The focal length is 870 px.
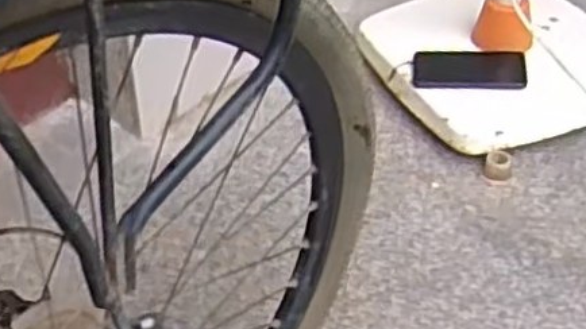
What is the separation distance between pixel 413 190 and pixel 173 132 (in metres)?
0.360

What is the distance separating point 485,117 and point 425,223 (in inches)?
7.18

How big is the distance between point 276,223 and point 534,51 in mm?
447

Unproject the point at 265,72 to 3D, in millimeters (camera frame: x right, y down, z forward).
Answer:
(-13, -44, 427)

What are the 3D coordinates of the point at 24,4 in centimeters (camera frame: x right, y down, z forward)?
(-11.6, -6.9, 39.2)

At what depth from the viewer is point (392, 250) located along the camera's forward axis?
42.73 inches

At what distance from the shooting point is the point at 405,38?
1302 millimetres

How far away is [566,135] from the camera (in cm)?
122.3

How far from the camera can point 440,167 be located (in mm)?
1196

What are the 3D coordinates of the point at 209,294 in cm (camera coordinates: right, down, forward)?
(-9.8, 15.6, 104.3)

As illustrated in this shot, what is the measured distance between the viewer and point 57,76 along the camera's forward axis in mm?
1299

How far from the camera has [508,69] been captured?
4.083 feet

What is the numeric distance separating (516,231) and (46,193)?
839mm

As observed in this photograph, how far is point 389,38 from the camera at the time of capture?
1320mm

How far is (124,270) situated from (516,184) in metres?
0.831

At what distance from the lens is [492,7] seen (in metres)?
1.259

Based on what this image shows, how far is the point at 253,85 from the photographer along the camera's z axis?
0.426 meters
